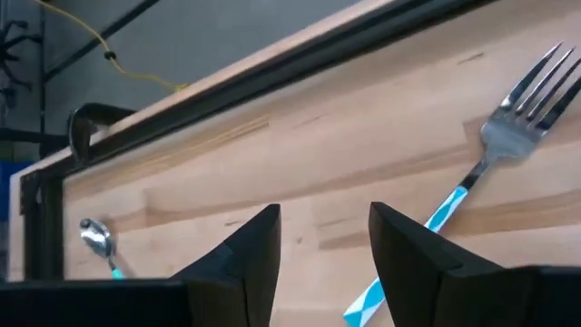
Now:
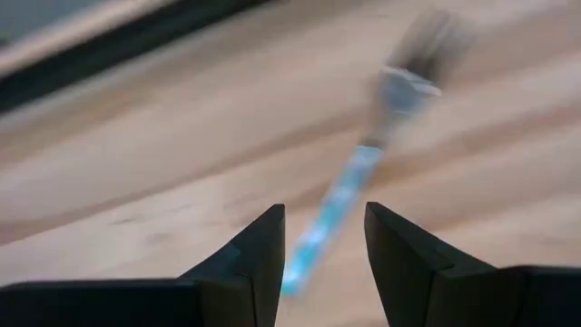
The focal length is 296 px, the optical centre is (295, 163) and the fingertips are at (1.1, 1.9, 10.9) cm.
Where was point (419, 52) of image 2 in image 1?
[529, 92]
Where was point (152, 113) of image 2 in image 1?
[267, 137]
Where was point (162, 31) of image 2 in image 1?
[286, 73]
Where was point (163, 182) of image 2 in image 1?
[266, 195]
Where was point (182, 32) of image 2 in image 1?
[304, 72]
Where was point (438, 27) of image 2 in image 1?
[558, 62]
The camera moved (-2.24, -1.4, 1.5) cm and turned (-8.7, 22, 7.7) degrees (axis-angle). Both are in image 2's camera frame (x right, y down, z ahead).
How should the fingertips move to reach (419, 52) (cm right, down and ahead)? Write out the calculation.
Match in image 1: (529, 92)
Lens distortion: small
With the camera's turn undone = (529, 92) rotated by (8.7, -22, -7.7) degrees = (377, 40)
Disparity in x = 377 - 419 = -42 px
Pixels from centre = 377 - 295 = 82 px
Depth = (focal length * move right - pixels from centre * move ahead) / disparity = (296 * (-2.24) - 82 * 1.5) / (-42) = (-663.04 - 123) / (-42) = -786.04 / (-42) = 18.7 cm
Right of the camera = (x - centre x) * depth / focal length = (419 - 295) * 18.7 / 296 = 7.8 cm
Down from the camera = (y - centre y) * depth / focal length = (52 - 163) * 18.7 / 296 = -7.0 cm
Offset = (right, down, depth) - fingertips = (7.8, -7.0, 18.7) - (1.1, 1.9, 10.9) = (6.7, -8.9, 7.8) cm
Would the fingertips close on that exact spot? no
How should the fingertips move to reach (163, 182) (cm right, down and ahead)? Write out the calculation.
Match in image 1: (266, 195)
Lens distortion: small
With the camera's turn undone = (266, 195) rotated by (8.7, -22, -7.7) degrees = (143, 163)
Disparity in x = 143 - 163 = -20 px
Pixels from centre = 143 - 295 = -152 px
Depth = (focal length * move right - pixels from centre * move ahead) / disparity = (296 * (-2.24) - (-152) * 1.5) / (-20) = (-663.04 - (-228)) / (-20) = -435.04 / (-20) = 21.8 cm
Right of the camera = (x - centre x) * depth / focal length = (163 - 295) * 21.8 / 296 = -9.7 cm
Down from the camera = (y - centre y) * depth / focal length = (182 - 163) * 21.8 / 296 = 1.4 cm
Offset = (right, down, depth) - fingertips = (-9.7, 1.4, 21.8) - (1.1, 1.9, 10.9) = (-10.8, -0.5, 10.9) cm
Would the fingertips close on that exact spot? no
